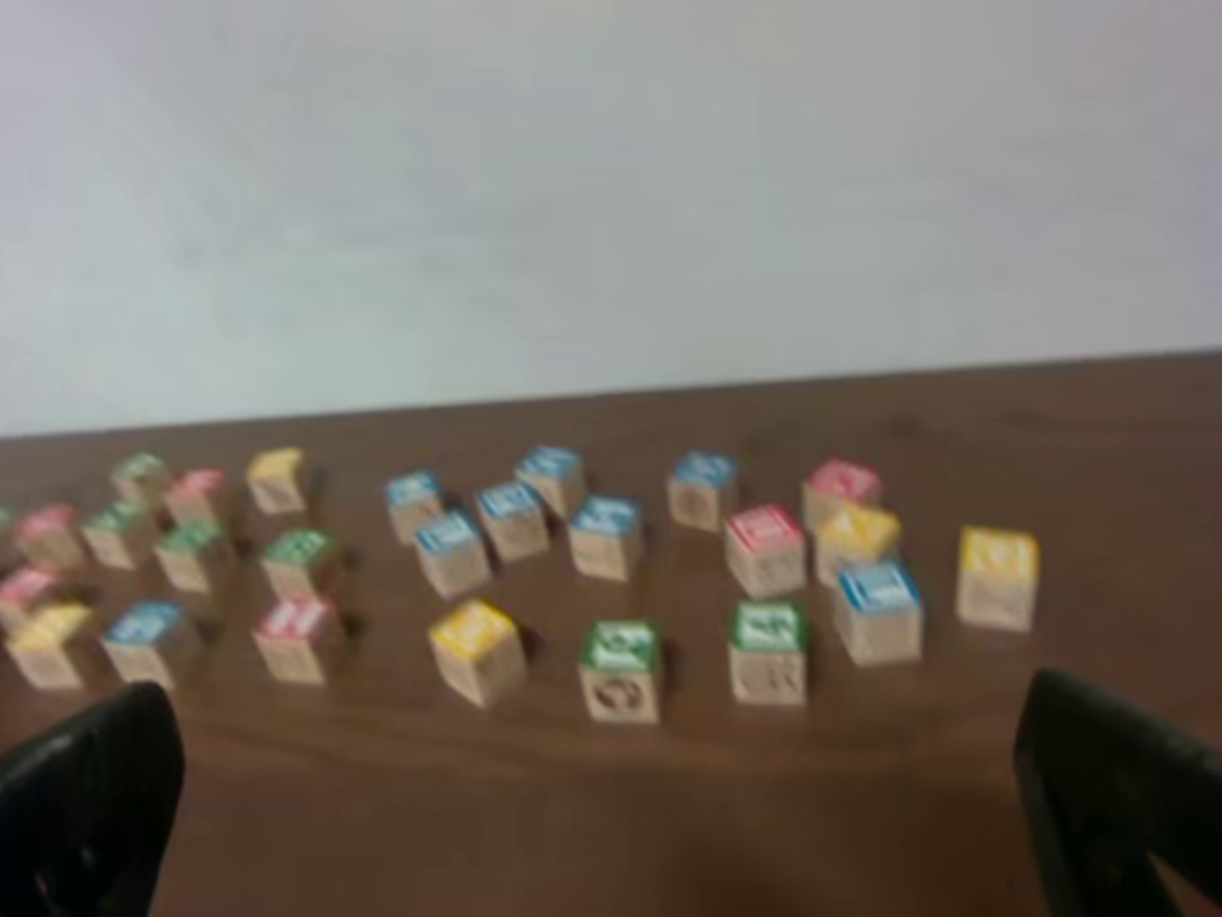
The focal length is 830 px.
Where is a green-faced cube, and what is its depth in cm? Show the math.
Location: (765, 632)
Endpoints: (768, 604), (768, 704)
Apparent size = 704 - 604 = 100 px
True size: about 4.3 cm
Distance from the camera = focal length * true size / apparent size = 830 * 4.3 / 100 = 35.7 cm
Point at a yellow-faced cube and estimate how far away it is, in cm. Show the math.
Location: (996, 551)
Endpoints: (991, 625), (1002, 531)
Apparent size = sqrt((1002 - 991)^2 + (625 - 531)^2) = 95 px
True size: about 4.3 cm
Distance from the camera = focal length * true size / apparent size = 830 * 4.3 / 95 = 37.6 cm
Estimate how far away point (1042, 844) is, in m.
0.088
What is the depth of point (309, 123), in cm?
57.3
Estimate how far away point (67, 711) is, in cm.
42.6
